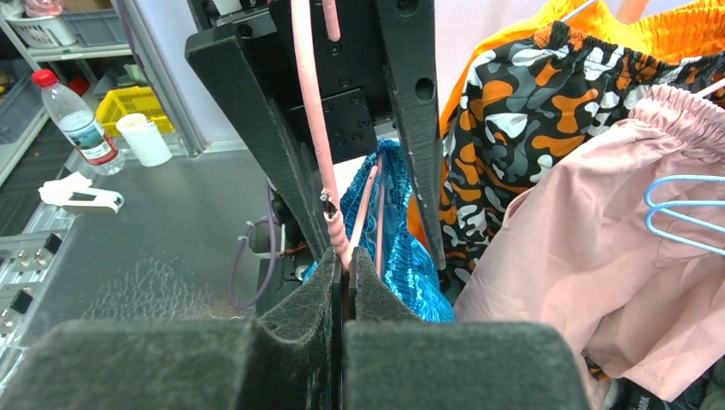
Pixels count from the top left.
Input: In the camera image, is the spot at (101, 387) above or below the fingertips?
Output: below
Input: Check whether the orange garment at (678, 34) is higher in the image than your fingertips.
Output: yes
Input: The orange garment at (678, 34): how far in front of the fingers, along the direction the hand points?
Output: 285 millimetres
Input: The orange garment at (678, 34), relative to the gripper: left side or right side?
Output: right
